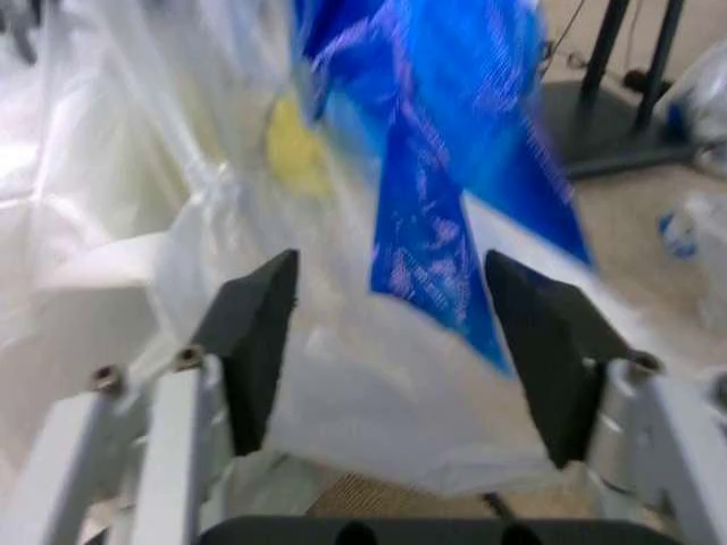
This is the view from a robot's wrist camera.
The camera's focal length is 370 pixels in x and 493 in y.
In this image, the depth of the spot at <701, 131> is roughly 113 centimetres.
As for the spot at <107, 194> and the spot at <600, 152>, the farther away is the spot at <600, 152>.
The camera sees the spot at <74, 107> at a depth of 19 centimetres.
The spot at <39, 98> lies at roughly 18 centimetres from the camera.
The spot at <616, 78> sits 138 centimetres from the camera.
